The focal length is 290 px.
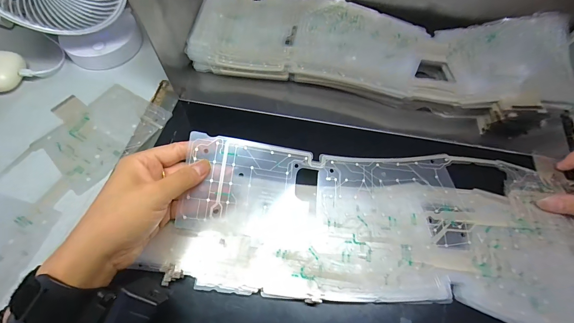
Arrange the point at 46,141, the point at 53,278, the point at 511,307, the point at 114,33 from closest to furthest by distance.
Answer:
the point at 53,278, the point at 511,307, the point at 46,141, the point at 114,33

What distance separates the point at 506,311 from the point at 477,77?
249 millimetres

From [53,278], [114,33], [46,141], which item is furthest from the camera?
[114,33]

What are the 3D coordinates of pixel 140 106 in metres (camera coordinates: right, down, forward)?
(-0.186, -0.070, 0.367)

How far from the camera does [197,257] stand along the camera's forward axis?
27.2cm

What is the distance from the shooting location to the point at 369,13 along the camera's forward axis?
1.273 feet

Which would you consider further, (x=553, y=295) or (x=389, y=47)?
(x=389, y=47)

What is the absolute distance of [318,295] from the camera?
0.836ft

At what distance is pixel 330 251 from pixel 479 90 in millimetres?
256

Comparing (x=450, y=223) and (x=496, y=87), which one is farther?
(x=496, y=87)

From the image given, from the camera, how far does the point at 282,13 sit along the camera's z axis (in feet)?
1.28

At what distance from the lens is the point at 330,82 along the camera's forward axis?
1.189 feet

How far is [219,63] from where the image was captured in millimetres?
368

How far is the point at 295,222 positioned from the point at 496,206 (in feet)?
0.66

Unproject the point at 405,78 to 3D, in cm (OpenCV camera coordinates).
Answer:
(14.1, -9.8, 35.1)

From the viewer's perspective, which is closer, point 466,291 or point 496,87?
point 466,291

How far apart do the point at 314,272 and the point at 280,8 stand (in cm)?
33.3

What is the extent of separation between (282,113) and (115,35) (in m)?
0.25

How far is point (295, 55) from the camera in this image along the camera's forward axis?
36.2 cm

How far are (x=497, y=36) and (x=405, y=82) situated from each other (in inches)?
5.52

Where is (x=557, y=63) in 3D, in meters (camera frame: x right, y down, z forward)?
(0.312, -0.113, 0.345)

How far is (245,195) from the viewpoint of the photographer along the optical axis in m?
0.28

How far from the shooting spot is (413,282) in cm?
26.5
